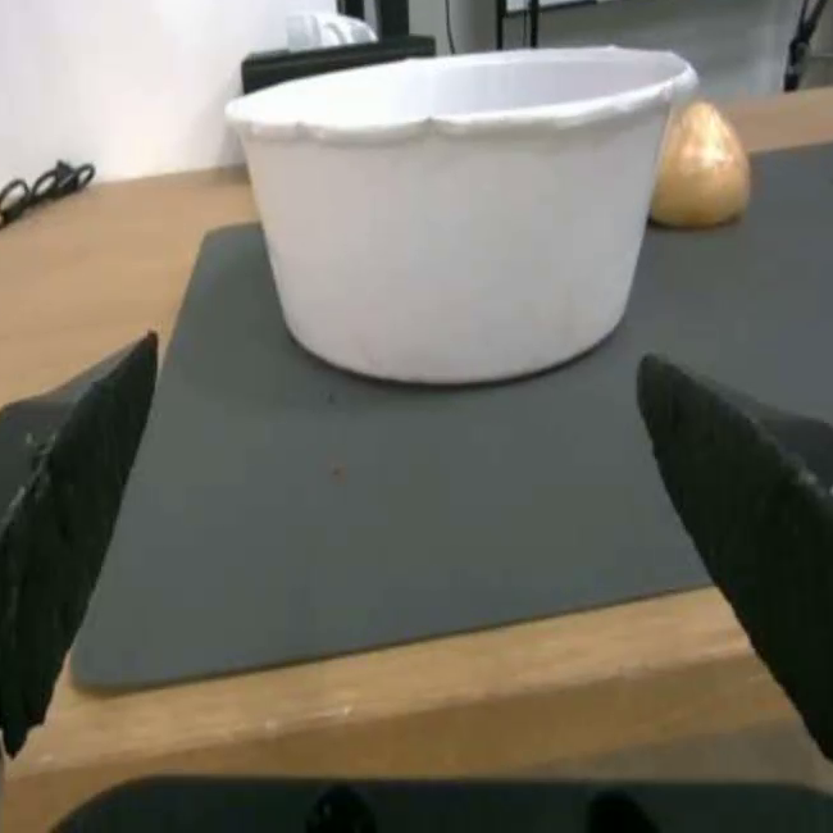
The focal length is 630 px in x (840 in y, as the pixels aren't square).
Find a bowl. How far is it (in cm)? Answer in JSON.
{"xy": [461, 218], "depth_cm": 25.6}
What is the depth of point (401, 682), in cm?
17.9
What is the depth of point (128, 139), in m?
0.77
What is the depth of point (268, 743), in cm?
17.2
